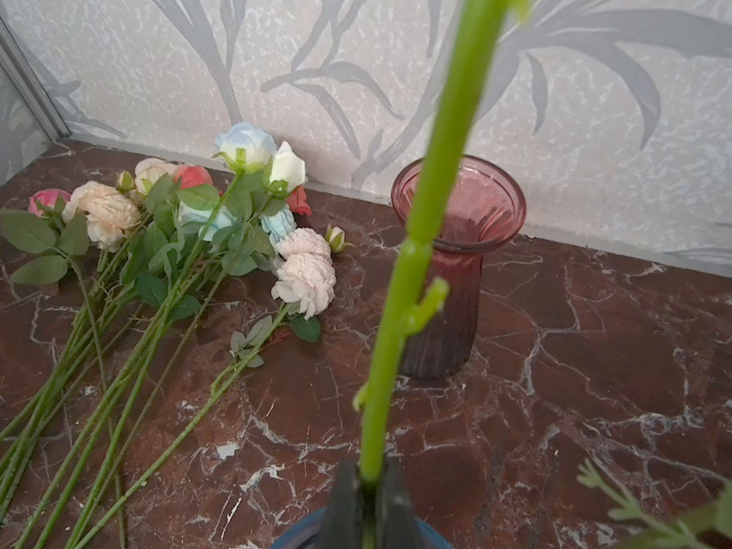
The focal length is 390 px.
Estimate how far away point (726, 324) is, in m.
0.47
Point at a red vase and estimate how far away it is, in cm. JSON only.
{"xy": [486, 210], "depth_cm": 31.8}
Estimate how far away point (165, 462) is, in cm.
38.0
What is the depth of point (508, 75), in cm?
46.6
